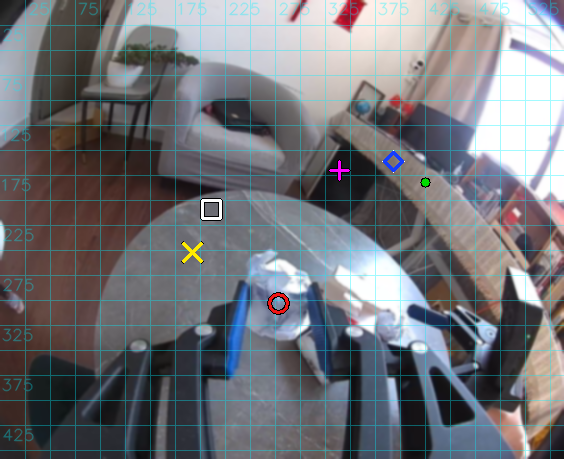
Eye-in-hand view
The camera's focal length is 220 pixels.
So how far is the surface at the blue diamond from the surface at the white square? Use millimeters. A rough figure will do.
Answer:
Around 1075 millimeters
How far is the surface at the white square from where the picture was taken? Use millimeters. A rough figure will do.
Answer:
Around 281 millimeters
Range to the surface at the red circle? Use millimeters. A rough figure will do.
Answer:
Around 117 millimeters
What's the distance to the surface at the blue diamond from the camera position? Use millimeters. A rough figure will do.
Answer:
Around 1044 millimeters
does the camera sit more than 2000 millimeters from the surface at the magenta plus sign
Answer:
No
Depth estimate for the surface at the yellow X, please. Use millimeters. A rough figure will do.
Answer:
Around 218 millimeters
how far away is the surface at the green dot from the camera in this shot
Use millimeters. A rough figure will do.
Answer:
Around 853 millimeters
